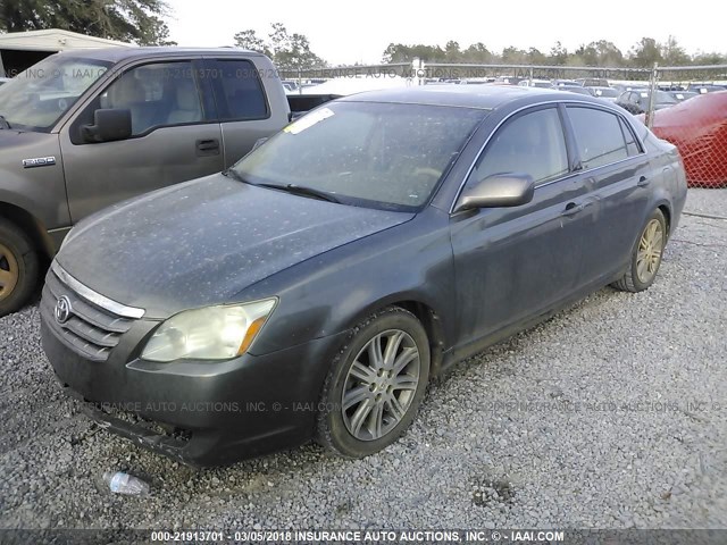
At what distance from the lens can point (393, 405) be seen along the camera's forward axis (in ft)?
9.82

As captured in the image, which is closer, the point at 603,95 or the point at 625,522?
the point at 625,522

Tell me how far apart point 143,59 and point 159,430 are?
11.7 ft

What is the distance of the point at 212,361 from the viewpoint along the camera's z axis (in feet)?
7.84

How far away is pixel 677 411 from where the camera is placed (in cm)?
338

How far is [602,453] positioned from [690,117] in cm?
807

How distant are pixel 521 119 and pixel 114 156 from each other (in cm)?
306

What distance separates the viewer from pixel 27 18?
2586 cm

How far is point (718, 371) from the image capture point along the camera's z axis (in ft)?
12.6

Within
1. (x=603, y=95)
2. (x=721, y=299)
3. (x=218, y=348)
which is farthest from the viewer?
(x=603, y=95)

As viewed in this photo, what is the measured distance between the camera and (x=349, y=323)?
2.63 metres

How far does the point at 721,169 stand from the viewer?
9414mm

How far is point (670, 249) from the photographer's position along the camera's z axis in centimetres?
637

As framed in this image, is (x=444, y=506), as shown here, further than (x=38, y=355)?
No

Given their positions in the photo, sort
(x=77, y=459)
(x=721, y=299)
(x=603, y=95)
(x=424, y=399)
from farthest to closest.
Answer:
(x=603, y=95)
(x=721, y=299)
(x=424, y=399)
(x=77, y=459)

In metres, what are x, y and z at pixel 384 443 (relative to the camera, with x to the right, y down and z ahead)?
(0.10, 0.81, 2.98)

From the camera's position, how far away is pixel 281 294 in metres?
2.48

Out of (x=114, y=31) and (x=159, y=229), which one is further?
(x=114, y=31)

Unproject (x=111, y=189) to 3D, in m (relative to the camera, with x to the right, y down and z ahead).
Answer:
(-1.95, -0.65, 4.85)

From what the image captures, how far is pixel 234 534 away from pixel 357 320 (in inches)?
38.2

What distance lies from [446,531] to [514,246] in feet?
5.15

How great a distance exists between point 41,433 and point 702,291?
16.1 ft

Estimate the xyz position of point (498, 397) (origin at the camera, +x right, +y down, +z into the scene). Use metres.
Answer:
(0.75, 0.70, 3.47)
